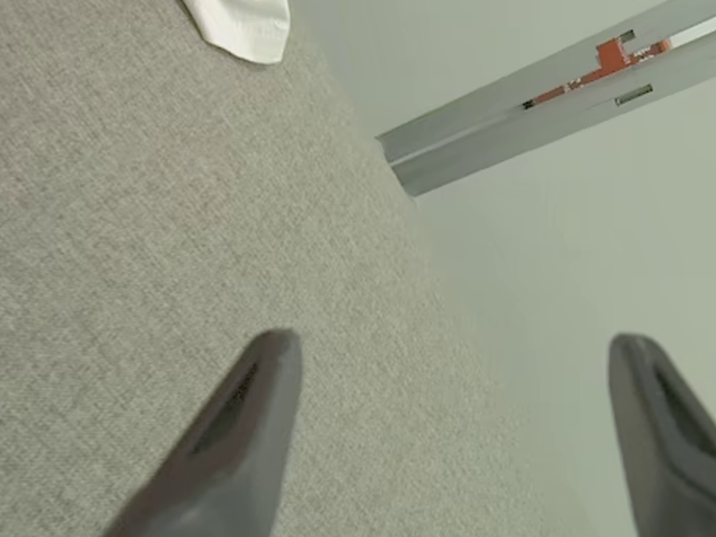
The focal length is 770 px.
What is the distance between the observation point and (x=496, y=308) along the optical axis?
0.85 m

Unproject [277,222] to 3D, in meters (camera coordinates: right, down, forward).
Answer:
(-0.030, -0.017, 0.293)

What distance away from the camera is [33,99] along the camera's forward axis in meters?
0.21

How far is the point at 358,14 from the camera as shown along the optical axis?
0.72m

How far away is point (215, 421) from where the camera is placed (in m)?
0.09

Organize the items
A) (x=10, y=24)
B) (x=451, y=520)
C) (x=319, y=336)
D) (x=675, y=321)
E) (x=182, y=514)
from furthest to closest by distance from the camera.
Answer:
(x=675, y=321), (x=451, y=520), (x=319, y=336), (x=10, y=24), (x=182, y=514)

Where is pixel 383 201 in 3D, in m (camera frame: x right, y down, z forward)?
(0.014, -0.034, 0.391)

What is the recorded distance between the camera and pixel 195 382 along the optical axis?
228 millimetres

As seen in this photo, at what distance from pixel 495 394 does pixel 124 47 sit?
0.28 m

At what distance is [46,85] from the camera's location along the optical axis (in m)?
0.22

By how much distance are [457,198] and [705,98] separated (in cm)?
25.6

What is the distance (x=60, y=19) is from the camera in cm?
23.2

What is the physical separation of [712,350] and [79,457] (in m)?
0.78

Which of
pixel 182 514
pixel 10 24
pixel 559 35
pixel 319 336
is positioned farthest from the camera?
pixel 559 35

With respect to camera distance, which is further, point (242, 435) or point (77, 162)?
point (77, 162)

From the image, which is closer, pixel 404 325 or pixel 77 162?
pixel 77 162

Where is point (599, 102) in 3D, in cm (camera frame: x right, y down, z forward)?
(22.5, -15.5, 70.8)

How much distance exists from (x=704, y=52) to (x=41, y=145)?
0.62 m

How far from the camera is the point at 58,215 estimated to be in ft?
0.68

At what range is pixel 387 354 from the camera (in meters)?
0.33

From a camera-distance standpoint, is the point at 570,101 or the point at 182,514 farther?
the point at 570,101

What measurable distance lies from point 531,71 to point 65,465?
61.8 centimetres
